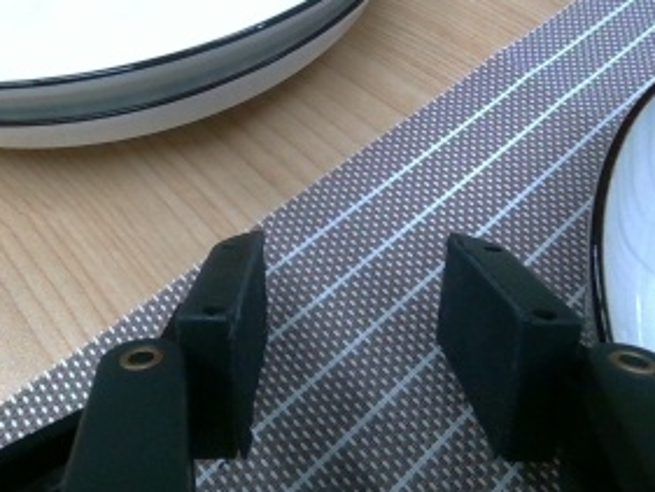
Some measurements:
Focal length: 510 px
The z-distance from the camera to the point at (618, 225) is 0.101 metres.
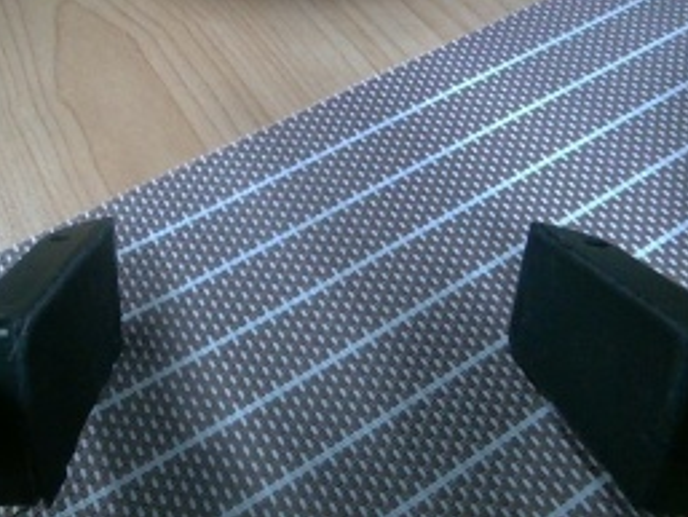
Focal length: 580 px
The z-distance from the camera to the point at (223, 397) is 0.099 metres.
